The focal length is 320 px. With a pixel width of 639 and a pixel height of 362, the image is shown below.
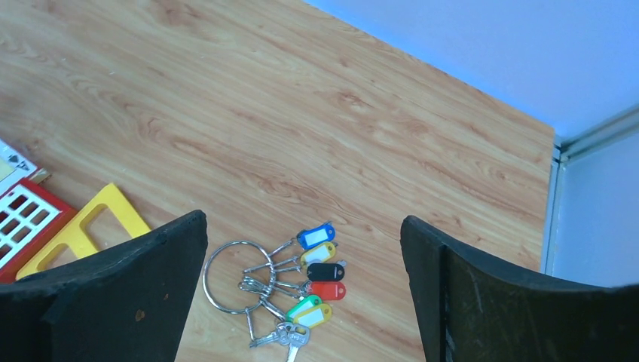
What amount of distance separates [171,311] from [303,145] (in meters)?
0.371

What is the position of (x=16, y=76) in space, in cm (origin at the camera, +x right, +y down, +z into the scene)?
(-39.1, -13.4, 41.9)

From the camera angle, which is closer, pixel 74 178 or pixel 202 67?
pixel 74 178

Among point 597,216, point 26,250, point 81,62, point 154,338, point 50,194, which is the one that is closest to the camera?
point 154,338

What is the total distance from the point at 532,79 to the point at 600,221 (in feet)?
0.802

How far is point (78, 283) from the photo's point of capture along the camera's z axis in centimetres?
7.0

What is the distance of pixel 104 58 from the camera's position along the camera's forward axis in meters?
0.454

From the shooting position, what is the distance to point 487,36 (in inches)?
19.89

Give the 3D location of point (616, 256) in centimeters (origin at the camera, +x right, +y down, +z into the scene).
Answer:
(41.0, 10.5, 43.7)

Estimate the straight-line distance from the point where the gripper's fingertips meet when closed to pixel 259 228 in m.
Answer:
0.274

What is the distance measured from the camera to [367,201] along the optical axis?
1.497 ft

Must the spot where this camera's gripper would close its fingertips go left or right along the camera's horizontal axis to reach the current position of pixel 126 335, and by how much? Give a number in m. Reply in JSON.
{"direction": "left", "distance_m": 0.044}

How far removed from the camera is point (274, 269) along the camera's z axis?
39.3cm

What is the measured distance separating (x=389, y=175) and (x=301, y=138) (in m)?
0.141

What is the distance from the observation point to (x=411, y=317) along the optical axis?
0.410 meters

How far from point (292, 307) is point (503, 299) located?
1.147 ft

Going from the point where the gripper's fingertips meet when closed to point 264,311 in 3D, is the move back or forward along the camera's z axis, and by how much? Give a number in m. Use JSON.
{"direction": "forward", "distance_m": 0.228}

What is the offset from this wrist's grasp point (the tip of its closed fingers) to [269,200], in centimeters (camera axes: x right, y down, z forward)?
(-5.6, 1.1, 27.8)

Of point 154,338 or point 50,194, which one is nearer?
point 154,338

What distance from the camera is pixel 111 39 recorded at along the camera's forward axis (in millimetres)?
468

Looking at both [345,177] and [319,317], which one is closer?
[319,317]

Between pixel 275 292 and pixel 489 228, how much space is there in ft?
1.078

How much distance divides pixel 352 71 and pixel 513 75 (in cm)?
27.2

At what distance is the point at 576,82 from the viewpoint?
1.665 ft

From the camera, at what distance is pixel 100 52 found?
1.498 ft

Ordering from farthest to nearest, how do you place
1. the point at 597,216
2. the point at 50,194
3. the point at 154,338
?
the point at 597,216, the point at 50,194, the point at 154,338

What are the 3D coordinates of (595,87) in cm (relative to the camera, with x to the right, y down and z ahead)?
(43.8, -14.3, 50.2)
